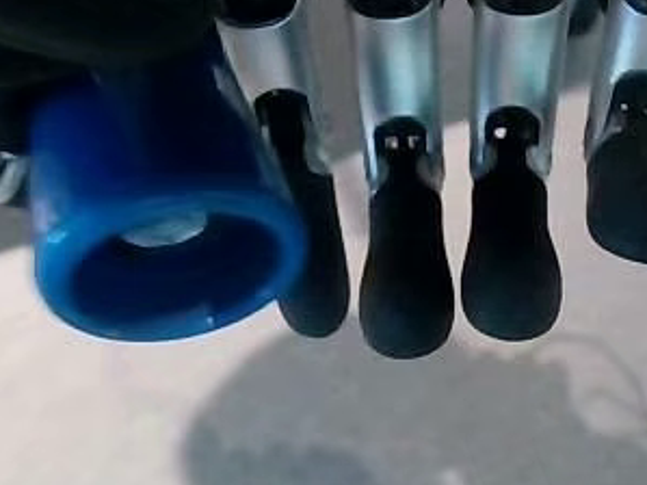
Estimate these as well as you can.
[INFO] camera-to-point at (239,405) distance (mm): 414
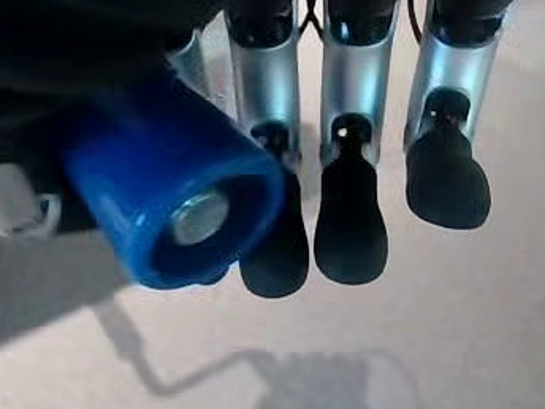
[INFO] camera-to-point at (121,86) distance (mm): 81
